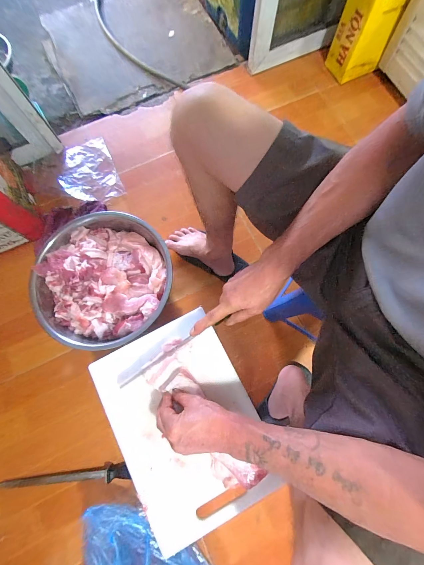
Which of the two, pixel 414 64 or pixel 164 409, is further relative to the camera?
pixel 414 64

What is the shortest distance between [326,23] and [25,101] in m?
1.04

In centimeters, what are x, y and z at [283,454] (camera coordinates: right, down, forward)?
(8.8, 21.3, 31.4)

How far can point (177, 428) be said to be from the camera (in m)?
0.37

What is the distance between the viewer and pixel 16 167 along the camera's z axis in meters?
0.78

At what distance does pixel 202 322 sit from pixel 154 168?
2.216 ft

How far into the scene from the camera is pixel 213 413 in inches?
15.02

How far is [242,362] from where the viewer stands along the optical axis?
735 millimetres

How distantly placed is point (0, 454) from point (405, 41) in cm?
168.5

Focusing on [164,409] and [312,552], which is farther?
[164,409]

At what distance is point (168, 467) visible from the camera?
1.473ft

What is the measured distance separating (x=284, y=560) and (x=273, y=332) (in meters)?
0.55

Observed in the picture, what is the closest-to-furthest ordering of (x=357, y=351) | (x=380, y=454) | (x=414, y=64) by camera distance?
(x=380, y=454) → (x=357, y=351) → (x=414, y=64)

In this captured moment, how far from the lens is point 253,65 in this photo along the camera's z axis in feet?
3.02

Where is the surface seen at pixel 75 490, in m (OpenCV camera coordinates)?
(-0.354, 0.537, 0.656)

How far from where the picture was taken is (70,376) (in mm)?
719

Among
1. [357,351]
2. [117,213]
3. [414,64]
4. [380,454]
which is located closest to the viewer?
[380,454]

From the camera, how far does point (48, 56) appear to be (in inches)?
39.89

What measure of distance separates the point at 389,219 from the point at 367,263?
0.07 metres

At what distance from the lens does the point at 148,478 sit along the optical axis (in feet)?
1.47

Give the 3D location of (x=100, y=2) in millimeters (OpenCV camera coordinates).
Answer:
(-478, -1194, 1084)

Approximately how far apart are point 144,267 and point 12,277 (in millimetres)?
429

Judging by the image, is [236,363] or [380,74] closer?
[236,363]
